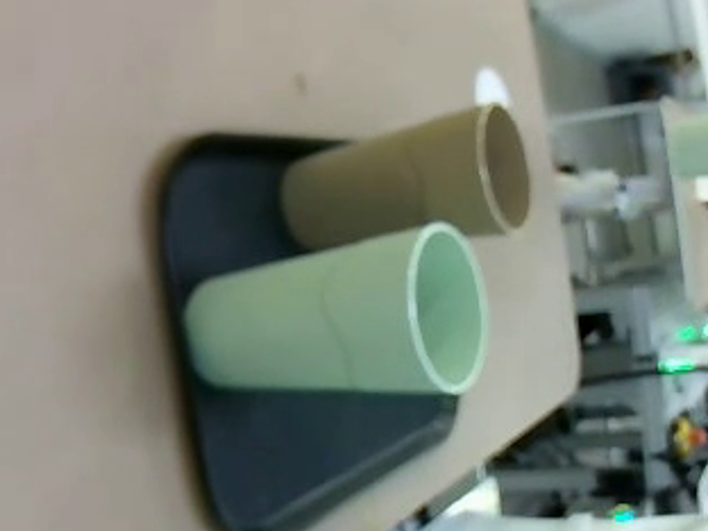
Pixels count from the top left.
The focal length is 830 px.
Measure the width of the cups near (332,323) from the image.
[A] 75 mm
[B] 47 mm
A

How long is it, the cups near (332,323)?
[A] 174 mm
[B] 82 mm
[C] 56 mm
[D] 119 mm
A

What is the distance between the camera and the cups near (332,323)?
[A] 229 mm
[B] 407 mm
B

